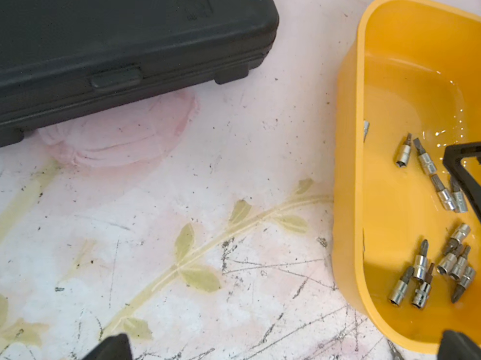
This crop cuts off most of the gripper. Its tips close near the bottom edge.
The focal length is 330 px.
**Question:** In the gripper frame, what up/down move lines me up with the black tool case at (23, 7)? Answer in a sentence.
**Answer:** Move the gripper 0.081 m up.

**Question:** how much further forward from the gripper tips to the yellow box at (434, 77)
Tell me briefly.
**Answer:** About 0.270 m along the axis.

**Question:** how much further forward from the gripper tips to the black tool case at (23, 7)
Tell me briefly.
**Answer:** About 0.135 m along the axis.

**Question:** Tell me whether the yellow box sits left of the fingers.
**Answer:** Nope.

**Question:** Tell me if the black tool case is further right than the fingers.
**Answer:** Nope.

